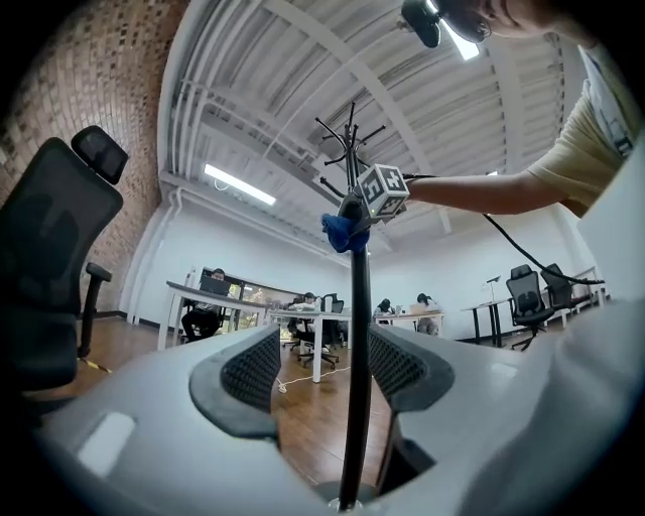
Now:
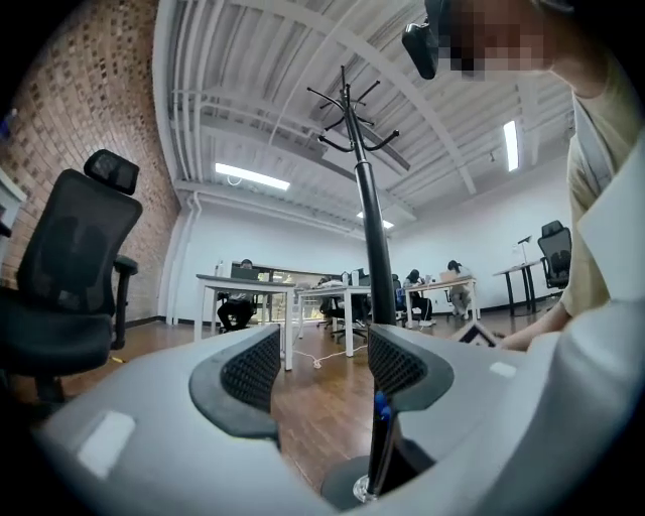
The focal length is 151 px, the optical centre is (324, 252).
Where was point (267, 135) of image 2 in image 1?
[263, 147]
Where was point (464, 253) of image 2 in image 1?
[434, 287]
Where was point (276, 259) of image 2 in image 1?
[250, 272]
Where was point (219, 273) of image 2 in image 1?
[190, 282]
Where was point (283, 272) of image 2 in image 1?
[255, 286]
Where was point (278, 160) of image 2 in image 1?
[269, 174]
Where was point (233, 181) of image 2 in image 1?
[219, 186]
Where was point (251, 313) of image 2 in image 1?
[217, 326]
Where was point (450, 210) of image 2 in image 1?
[425, 245]
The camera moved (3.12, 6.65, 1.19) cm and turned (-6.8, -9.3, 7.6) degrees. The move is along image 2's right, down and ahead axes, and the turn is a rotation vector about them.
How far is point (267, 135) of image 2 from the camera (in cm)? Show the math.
Match in image 1: (263, 147)
Lens distortion: too large to triangulate
Estimated depth ≈ 183.5 cm
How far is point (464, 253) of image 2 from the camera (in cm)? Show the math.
Match in image 1: (434, 287)
Lens distortion: too large to triangulate
Estimated depth ≈ 277.1 cm
